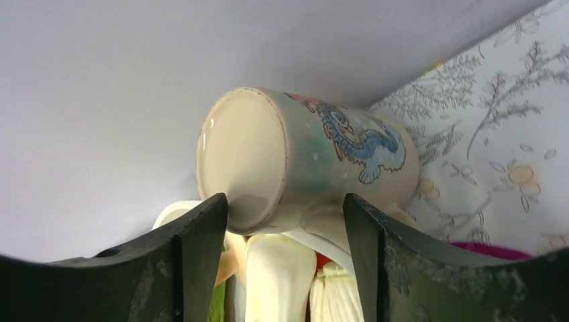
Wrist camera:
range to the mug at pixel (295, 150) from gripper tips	4 cm
